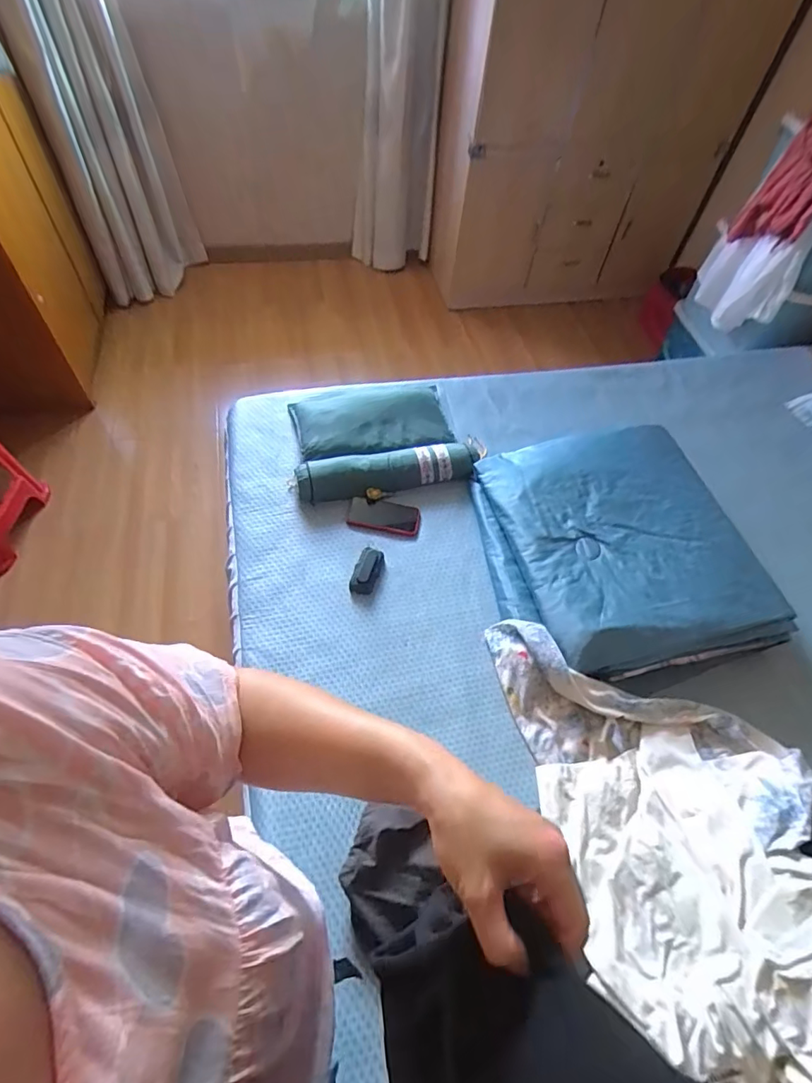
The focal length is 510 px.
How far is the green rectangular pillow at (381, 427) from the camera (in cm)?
130.0
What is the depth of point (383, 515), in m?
1.185
